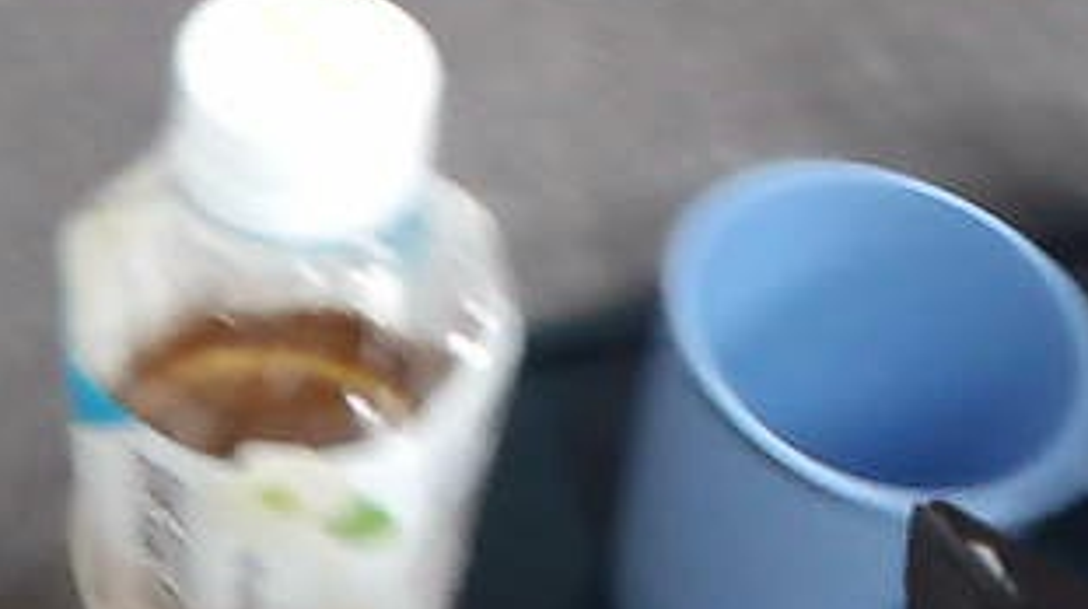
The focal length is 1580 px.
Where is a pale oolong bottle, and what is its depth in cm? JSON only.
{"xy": [292, 330], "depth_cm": 19.6}
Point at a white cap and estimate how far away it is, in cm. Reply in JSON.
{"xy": [309, 85], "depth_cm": 18.6}
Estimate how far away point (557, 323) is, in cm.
43.5
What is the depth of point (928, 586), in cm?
11.6
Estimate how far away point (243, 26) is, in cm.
18.8
